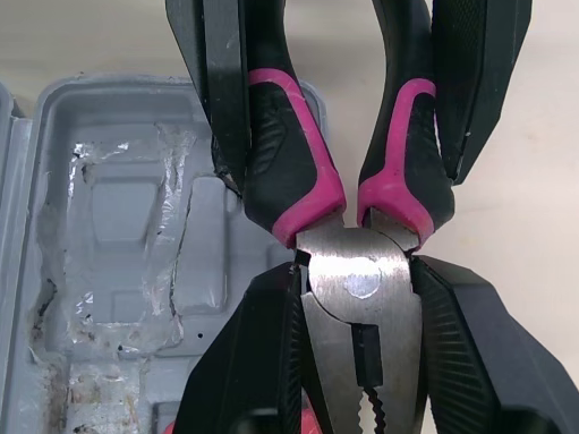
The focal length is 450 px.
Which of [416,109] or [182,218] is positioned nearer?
[416,109]

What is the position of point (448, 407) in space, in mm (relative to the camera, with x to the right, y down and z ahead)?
(26, 31, 70)

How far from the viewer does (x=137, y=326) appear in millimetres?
171

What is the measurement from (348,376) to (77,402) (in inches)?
4.92

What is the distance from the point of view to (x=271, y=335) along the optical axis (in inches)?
2.62

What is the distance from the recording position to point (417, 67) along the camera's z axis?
4.28 inches

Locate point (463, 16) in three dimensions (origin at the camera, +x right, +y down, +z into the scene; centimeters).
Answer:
(3.9, -4.5, 9.8)

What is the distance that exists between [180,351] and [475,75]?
0.447ft

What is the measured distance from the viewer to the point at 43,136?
186 millimetres

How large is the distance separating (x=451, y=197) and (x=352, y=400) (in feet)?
0.162

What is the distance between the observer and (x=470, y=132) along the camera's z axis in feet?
0.326

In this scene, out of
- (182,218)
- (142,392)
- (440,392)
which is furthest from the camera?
(182,218)

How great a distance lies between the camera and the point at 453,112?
0.335 ft

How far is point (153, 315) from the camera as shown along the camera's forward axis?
0.567 ft

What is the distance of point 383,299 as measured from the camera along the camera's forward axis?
0.278ft

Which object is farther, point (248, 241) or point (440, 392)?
point (248, 241)

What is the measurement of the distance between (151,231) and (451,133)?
0.126 m

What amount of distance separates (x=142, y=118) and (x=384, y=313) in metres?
0.154

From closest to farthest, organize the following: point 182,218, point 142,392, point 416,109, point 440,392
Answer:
point 440,392 < point 416,109 < point 142,392 < point 182,218

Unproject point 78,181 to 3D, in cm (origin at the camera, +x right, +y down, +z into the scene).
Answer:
(-8.7, -1.4, 18.9)

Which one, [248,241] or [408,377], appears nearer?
[408,377]

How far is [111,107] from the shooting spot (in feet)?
0.649
